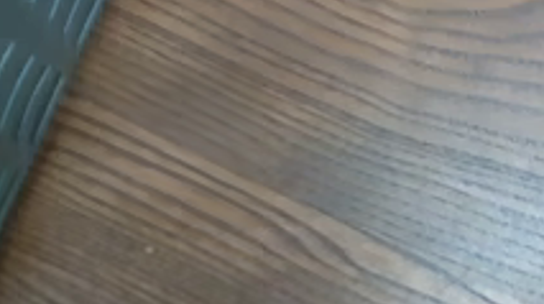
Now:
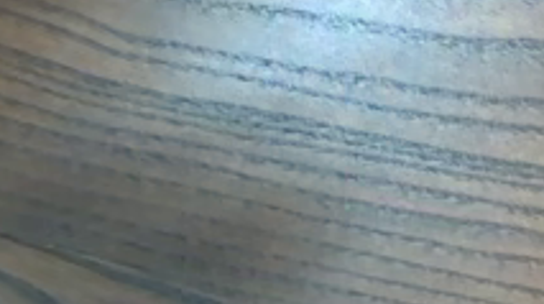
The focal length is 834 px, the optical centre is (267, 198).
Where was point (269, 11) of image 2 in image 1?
[478, 99]
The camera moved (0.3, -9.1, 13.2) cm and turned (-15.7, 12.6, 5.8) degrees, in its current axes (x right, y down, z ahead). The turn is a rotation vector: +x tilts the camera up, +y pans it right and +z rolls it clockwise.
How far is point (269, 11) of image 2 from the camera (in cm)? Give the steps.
Same point in image 1: (478, 99)
Lens distortion: small
Corrected for the turn = (478, 99) rotated by (15.7, -12.6, -5.8) degrees = (275, -153)
Shift in y = -153 - 11 = -164 px
Pixels from centre = -153 - 198 = -351 px
Depth = (focal length * move down - pixels from centre * move ahead) / shift = (834 * (-9.1) - (-351) * 13.2) / (-164) = (-7589.4 - (-4633.2)) / (-164) = -2956.2 / (-164) = 18.0 cm
